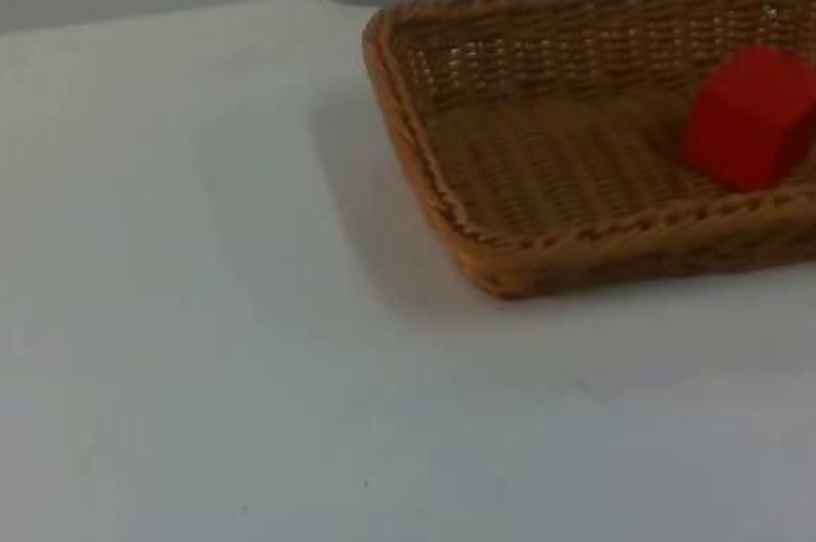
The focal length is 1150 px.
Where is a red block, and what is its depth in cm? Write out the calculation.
Location: (756, 115)
Opposite edges: (698, 92), (810, 146)
Apparent size = √((810 - 698)² + (146 - 92)²) = 124 px
Real size ≈ 6.5 cm
Distance from the camera = focal length × real size / apparent size = 1150 × 6.5 / 124 = 60.3 cm
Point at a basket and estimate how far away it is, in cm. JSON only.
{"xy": [534, 106], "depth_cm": 66.0}
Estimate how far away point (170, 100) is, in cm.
68.5
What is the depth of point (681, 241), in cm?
53.2
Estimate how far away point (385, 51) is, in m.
0.605
